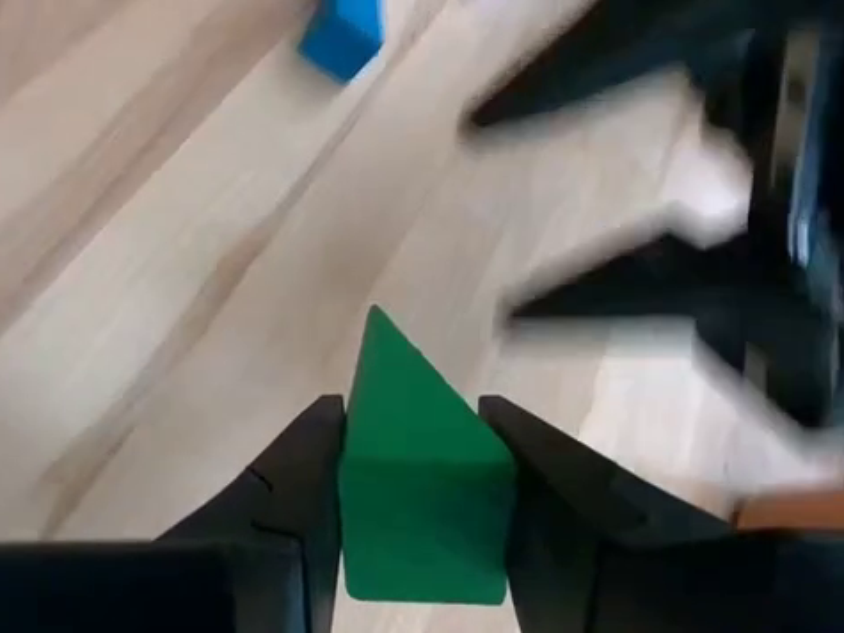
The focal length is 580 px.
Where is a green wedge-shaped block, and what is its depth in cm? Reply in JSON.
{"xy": [427, 472], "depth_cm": 7.9}
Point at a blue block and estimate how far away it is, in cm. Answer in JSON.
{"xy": [340, 45], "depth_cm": 24.0}
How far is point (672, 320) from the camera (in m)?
0.149
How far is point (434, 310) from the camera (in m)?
0.264
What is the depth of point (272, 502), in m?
0.066
